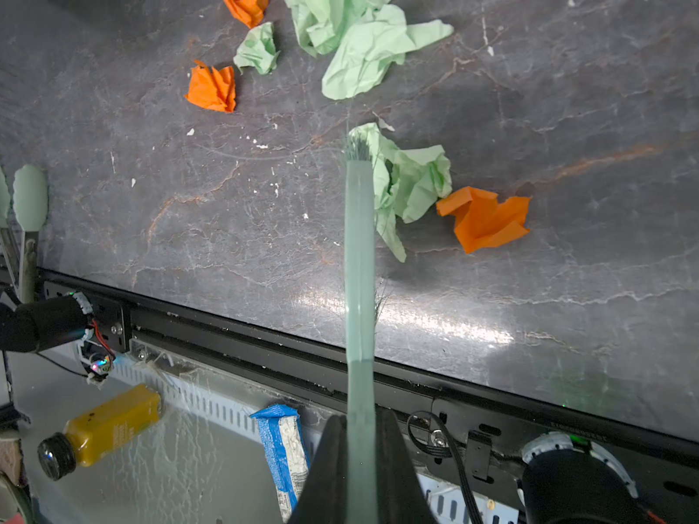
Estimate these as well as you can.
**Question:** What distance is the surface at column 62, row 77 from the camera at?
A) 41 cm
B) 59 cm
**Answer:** A

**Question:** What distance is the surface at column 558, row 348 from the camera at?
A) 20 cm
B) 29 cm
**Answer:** A

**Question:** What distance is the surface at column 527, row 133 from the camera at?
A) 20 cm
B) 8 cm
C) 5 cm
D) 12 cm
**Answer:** A

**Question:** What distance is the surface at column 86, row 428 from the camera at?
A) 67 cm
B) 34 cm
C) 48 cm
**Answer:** B

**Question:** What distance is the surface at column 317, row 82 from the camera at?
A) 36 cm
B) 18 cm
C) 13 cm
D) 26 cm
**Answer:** D

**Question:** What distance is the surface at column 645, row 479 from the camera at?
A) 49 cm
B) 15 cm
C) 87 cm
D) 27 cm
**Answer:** B

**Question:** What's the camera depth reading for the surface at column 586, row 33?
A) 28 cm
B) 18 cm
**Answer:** B

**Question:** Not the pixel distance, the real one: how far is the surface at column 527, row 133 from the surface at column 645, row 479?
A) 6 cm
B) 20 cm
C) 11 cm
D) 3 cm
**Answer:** B

